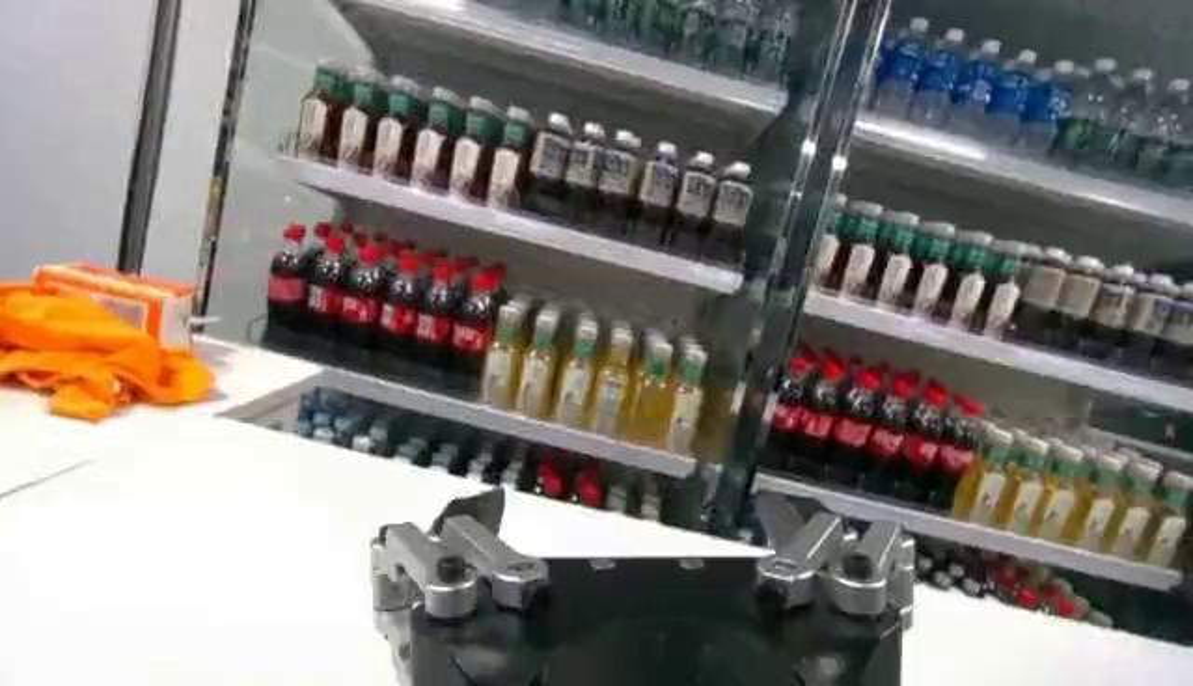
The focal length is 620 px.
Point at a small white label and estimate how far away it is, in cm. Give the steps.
Position in the image: (392, 127)
Endpoints: (384, 173), (392, 118)
Span in the image = √((392 - 384)² + (173 - 118)²) = 56 px
Physical span ≈ 10.1 cm
Depth = focal length × physical span / span in the image = 620 × 10.1 / 56 = 111.8 cm
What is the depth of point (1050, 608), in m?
1.204
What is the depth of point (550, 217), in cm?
119.2
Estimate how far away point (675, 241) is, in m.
1.202
